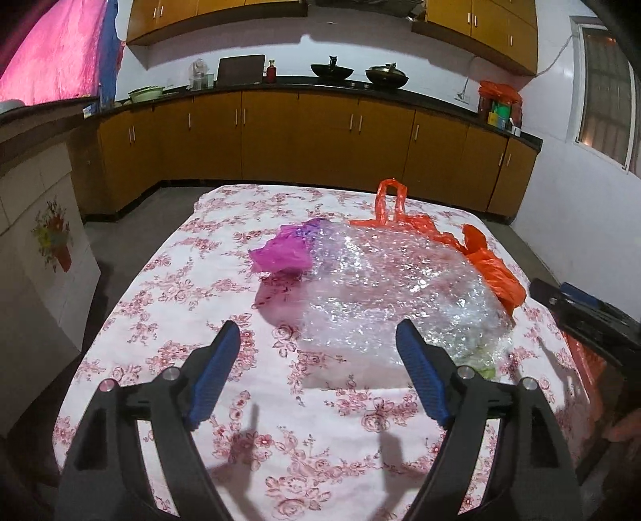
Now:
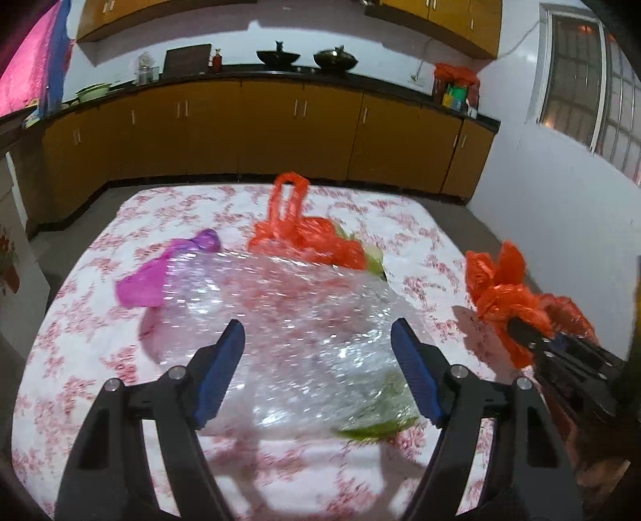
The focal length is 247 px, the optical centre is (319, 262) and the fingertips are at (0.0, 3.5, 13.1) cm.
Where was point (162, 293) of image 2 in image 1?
[306, 257]
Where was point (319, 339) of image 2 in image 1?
[437, 296]
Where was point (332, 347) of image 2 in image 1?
[446, 303]
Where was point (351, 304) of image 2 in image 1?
[457, 273]
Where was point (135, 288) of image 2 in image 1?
[271, 255]
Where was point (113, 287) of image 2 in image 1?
[217, 262]
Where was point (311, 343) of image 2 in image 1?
[433, 299]
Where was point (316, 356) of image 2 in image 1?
[437, 308]
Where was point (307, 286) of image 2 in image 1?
[429, 258]
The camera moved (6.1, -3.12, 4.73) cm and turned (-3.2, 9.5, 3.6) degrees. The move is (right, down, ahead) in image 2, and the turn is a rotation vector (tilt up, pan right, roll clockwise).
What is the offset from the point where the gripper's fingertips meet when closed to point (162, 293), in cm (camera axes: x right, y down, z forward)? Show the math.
Match in image 1: (306, 257)
Lens distortion: too large to triangulate
Depth by eye: about 13.7 cm
Right of the camera: about -10.2 cm
Down from the camera: about 2.0 cm
Offset = (right, down, depth) - fingertips = (-10.2, 2.0, 13.7) - (0.0, 3.5, 13.1) = (-10.2, -1.5, 0.6) cm
Is that point where the fingertips would close? no
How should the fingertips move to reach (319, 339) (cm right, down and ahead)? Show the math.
Match in image 1: (437, 296)
Lens distortion: too large to triangulate
Depth by eye: about 14.2 cm
Right of the camera: about 0.0 cm
Down from the camera: about 4.6 cm
Offset = (right, down, depth) - fingertips = (0.0, 4.6, 14.2) - (0.0, 3.5, 13.1) = (0.0, 1.1, 1.1) cm
Is that point where the fingertips would close? maybe
